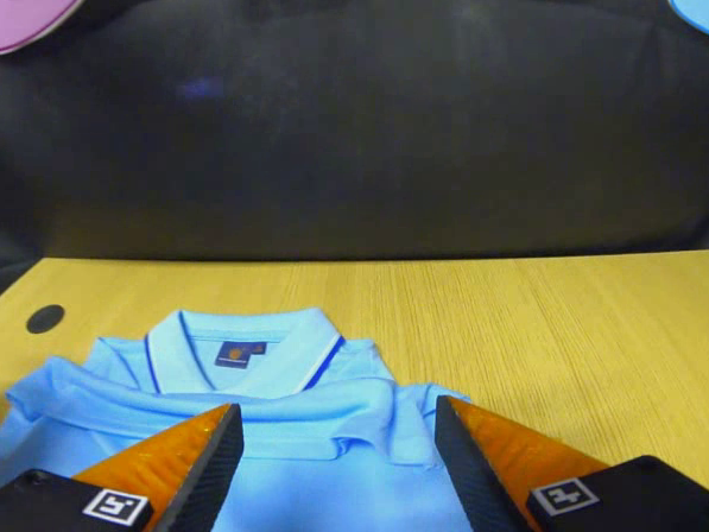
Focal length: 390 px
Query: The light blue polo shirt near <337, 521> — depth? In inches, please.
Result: Roughly 7in
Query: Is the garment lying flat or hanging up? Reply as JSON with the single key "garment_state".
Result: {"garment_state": "lying flat"}
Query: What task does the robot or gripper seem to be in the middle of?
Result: Folding a shirt
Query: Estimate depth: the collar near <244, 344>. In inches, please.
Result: Roughly 12in
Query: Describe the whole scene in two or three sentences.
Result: A light blue polo shirt with a dark label inside its collar lies on a wood-grain table, with some of its fabric bunched across it. Two gripper fingers with orange and black parts and square printed markers reach in from the bottom corners. Behind the table is a large dark surface, with bits of a pink and a blue object at the top corners.
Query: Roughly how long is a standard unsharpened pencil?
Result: About 19 cm (7.5 inches)
